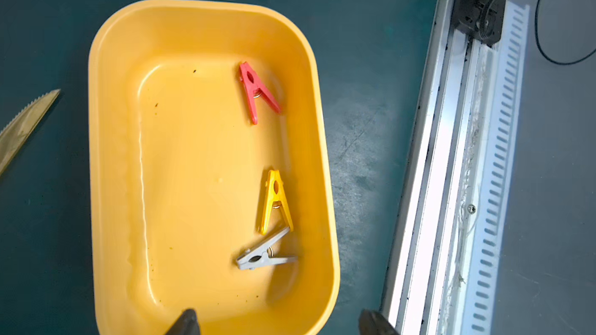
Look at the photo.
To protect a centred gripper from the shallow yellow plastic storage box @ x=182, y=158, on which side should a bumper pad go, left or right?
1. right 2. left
2

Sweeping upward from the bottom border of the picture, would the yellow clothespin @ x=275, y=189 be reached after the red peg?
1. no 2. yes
1

